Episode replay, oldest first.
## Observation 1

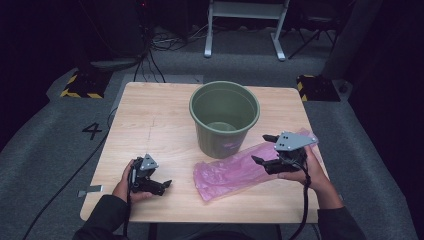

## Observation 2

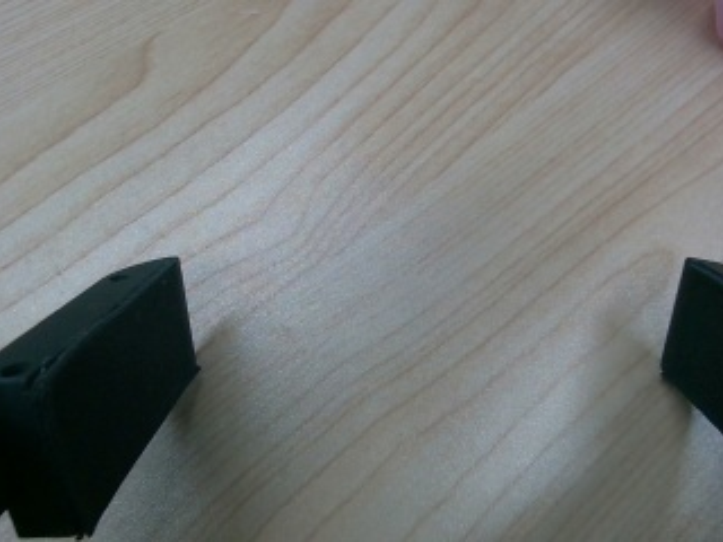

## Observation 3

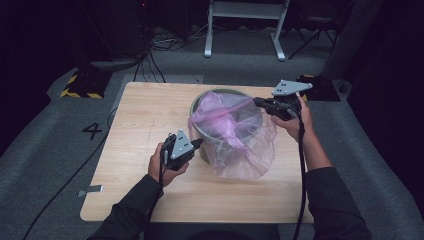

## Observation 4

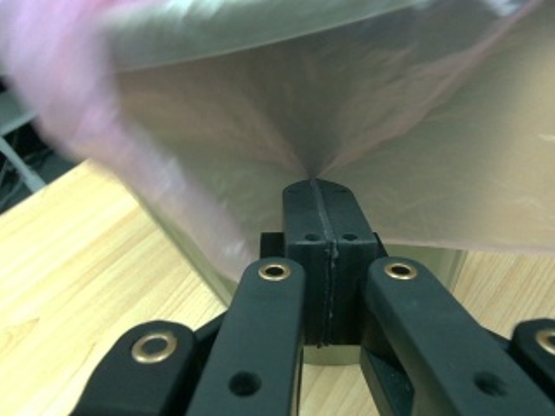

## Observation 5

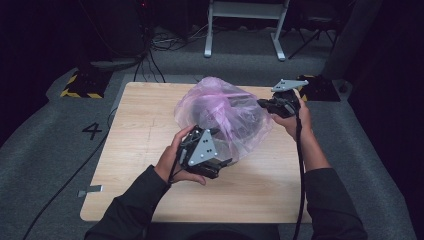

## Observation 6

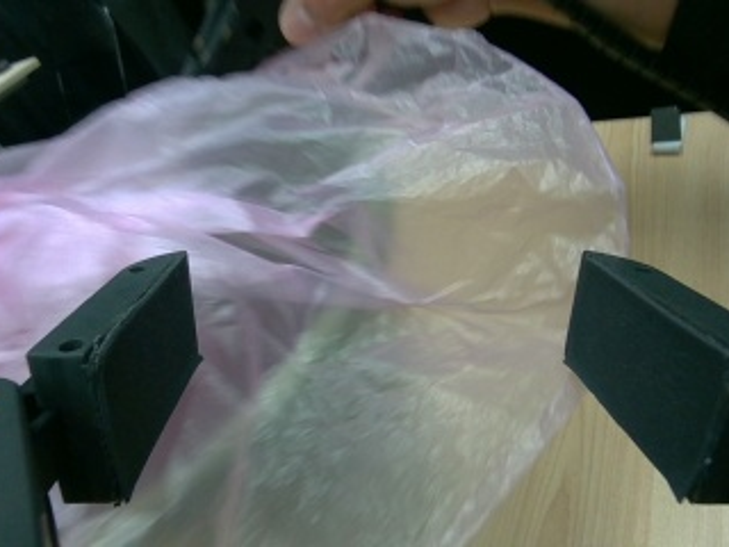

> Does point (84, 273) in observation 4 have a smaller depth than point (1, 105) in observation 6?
yep
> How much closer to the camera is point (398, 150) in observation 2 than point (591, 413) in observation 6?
0.170 m
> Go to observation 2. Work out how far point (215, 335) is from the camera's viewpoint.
0.100 m
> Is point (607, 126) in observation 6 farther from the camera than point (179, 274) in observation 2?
yep
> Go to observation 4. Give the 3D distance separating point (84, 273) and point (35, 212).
0.135 m
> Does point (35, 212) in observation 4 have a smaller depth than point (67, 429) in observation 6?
nope
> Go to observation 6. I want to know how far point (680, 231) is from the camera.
0.352 m
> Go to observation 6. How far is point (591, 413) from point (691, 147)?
0.251 m
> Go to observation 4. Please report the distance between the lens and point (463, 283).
0.231 m
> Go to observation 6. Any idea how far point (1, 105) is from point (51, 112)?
0.175 m
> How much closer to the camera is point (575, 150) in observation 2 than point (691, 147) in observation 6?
0.288 m
